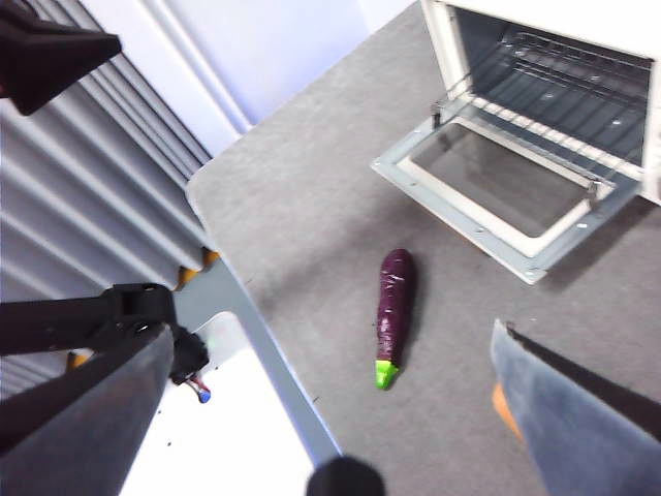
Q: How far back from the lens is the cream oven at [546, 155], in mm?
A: ~555 mm.
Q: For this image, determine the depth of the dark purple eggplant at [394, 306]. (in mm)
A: ~527 mm.
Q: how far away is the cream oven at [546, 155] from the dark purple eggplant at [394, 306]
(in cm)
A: ~25.6 cm.
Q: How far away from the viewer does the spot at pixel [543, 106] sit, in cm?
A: ~60.6 cm.
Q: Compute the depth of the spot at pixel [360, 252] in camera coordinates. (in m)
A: ~0.632 m.
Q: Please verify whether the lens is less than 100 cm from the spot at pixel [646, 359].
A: Yes.
